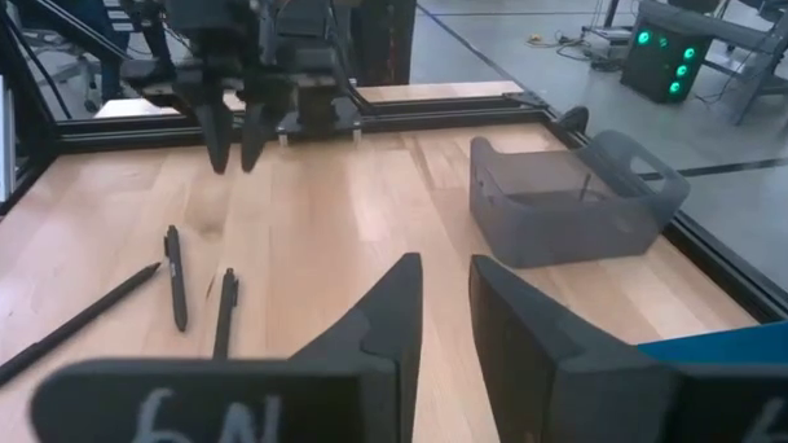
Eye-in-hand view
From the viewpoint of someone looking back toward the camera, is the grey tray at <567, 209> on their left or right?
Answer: Left
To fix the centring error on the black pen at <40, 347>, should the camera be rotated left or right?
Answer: Left
